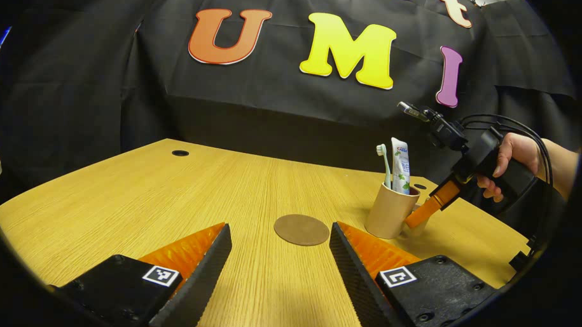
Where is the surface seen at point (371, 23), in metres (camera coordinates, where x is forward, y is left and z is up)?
(0.565, -0.320, 0.605)

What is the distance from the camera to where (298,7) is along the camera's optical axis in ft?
1.796

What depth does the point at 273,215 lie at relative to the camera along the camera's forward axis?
13.94 inches

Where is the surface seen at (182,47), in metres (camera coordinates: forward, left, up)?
(0.544, 0.394, 0.471)

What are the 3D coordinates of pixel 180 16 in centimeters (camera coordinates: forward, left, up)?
(49.1, 42.3, 62.7)

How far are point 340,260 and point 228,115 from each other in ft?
2.086

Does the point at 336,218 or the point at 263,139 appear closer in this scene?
the point at 336,218

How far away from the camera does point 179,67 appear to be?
0.571 m

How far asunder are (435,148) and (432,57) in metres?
0.452

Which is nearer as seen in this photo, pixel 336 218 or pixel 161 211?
pixel 161 211

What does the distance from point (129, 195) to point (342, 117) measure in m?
0.660

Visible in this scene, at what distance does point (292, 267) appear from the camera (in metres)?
0.233

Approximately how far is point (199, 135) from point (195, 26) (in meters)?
0.482

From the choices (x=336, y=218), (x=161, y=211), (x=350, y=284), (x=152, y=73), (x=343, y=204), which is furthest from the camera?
(x=152, y=73)

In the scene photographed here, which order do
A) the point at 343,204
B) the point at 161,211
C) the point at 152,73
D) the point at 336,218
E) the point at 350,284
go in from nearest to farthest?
1. the point at 350,284
2. the point at 161,211
3. the point at 336,218
4. the point at 343,204
5. the point at 152,73

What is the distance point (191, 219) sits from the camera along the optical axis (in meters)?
0.285

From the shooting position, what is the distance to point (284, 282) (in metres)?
0.203

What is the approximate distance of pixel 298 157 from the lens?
70.7cm

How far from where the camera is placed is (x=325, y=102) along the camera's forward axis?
653 mm

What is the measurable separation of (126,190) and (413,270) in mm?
433

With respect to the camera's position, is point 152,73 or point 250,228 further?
point 152,73

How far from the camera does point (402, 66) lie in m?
0.620

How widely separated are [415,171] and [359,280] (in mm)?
810
